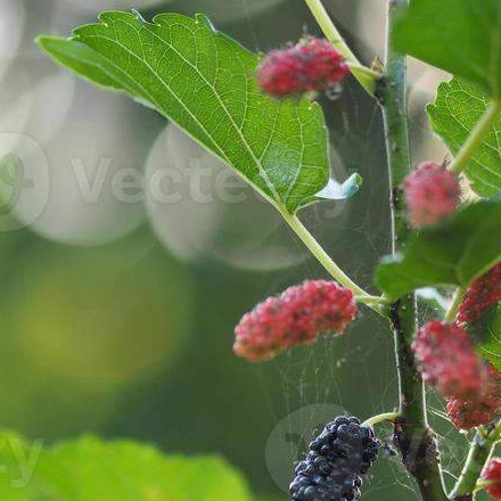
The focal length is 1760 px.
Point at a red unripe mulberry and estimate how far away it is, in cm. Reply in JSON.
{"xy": [294, 319], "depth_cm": 34.6}
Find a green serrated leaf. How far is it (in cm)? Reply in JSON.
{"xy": [206, 98], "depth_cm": 37.0}
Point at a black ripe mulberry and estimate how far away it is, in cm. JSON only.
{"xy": [331, 474], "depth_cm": 35.0}
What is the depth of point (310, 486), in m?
0.351
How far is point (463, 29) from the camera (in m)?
0.322
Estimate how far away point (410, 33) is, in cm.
32.4
